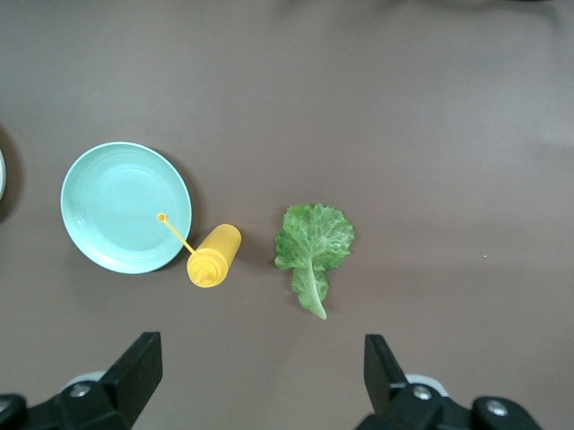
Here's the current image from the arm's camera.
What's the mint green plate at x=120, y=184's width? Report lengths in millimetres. About 197 millimetres
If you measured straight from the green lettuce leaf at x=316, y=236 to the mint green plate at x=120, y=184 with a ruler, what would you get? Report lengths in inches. About 12.0 inches
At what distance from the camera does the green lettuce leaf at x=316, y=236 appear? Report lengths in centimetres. About 51.8 centimetres
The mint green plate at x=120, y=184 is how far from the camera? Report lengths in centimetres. About 52.3 centimetres
